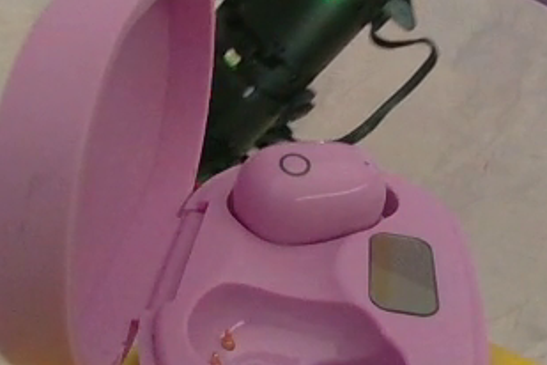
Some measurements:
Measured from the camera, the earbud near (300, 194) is 91 millimetres away.
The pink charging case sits 83 millimetres from the camera.
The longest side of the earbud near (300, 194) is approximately 21 millimetres.
